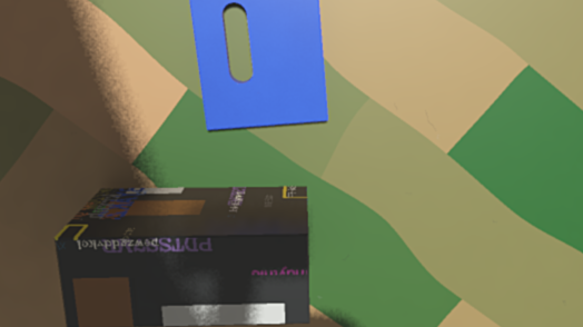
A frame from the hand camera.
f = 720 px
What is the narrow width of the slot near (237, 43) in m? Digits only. 0.011
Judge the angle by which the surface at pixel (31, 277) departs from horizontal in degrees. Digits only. 0
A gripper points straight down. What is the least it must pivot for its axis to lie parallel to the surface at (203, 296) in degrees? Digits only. 90
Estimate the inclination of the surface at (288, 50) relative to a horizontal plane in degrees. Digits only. 0
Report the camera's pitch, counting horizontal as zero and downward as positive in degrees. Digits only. 76
